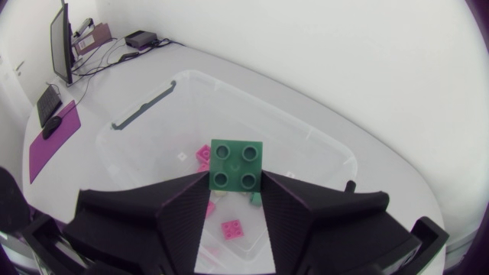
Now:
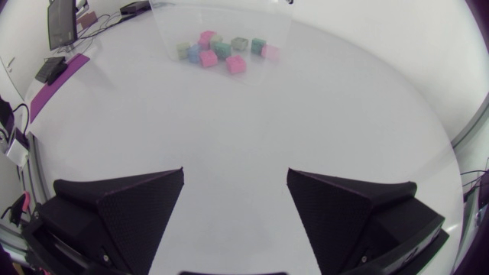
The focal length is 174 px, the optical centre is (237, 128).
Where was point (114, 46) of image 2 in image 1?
[104, 119]
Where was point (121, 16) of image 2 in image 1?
[125, 49]
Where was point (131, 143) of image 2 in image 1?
out of view
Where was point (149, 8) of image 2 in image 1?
[155, 46]
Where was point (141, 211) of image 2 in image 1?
on the gripper
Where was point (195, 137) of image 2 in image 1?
out of view
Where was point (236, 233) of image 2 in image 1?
out of view
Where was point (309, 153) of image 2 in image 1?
out of view
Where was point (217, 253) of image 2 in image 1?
out of view
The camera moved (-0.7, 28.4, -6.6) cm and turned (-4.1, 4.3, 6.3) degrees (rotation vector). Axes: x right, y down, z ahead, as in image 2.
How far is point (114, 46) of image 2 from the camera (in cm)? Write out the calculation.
In image 1: (104, 119)
Lens distortion: too large to triangulate
Depth ≈ 46.0 cm
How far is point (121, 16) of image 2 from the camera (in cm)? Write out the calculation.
In image 1: (125, 49)
Lens distortion: too large to triangulate
Depth ≈ 77.3 cm
